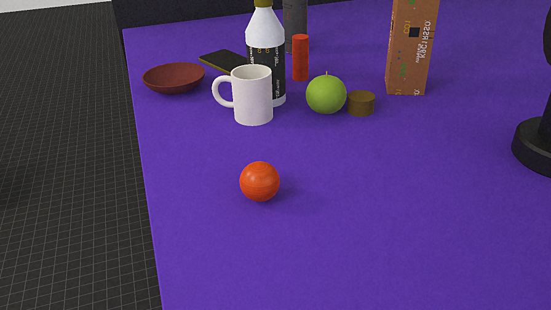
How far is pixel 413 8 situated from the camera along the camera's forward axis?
28.19 inches

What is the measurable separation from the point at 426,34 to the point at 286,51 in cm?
33.8

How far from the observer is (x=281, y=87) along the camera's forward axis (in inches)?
30.18

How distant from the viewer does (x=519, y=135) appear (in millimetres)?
612

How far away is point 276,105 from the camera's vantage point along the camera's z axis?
0.777 m

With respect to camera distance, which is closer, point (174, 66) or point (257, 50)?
point (257, 50)

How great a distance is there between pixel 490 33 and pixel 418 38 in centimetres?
43.4

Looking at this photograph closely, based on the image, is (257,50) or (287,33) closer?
(257,50)

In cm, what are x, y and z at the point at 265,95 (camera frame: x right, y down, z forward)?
(-1.5, -9.5, 70.3)

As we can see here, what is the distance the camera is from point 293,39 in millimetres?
827

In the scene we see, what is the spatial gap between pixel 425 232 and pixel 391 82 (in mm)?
359

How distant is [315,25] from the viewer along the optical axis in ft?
3.792

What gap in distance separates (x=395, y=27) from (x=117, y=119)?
2.085 meters

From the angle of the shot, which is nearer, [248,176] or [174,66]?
[248,176]

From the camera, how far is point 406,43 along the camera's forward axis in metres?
0.748

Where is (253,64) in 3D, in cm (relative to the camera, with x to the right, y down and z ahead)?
(-3.7, -15.0, 73.3)

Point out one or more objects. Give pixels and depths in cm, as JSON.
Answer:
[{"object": "bottle", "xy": [267, 46], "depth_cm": 71.5}, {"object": "cylinder", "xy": [300, 57], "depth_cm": 83.7}, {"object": "ball", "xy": [259, 181], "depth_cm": 52.9}, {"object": "bowl", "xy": [173, 77], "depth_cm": 88.2}]

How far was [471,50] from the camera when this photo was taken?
0.975 m
